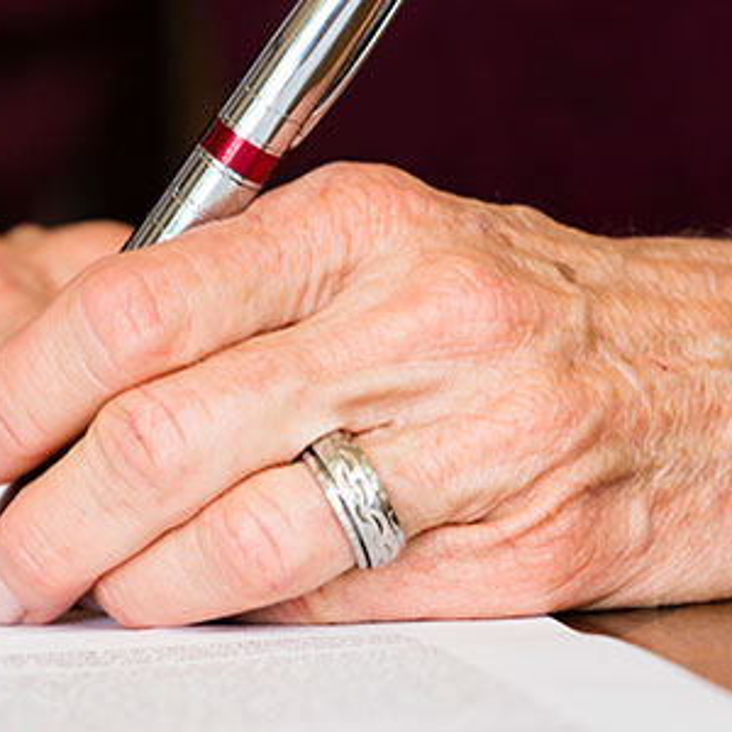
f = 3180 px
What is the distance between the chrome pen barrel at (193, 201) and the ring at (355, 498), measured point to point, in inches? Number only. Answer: 2.0
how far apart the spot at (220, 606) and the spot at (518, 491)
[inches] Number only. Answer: 1.7
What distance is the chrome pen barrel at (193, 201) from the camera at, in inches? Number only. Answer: 17.9
